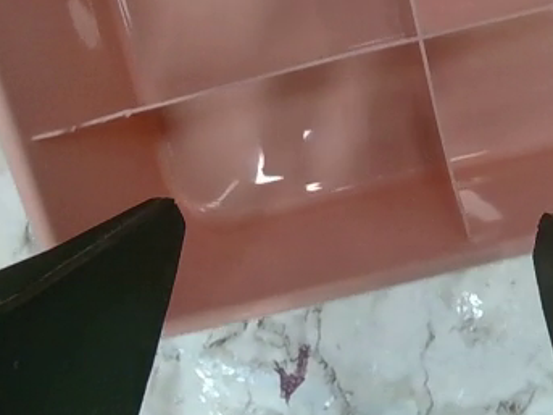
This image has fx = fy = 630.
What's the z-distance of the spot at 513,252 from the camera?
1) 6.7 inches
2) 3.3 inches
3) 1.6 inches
1)
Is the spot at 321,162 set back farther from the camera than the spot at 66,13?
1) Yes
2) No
1)
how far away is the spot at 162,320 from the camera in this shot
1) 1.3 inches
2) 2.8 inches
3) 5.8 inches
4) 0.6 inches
3)
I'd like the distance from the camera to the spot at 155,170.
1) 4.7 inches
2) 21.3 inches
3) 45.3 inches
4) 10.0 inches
4)
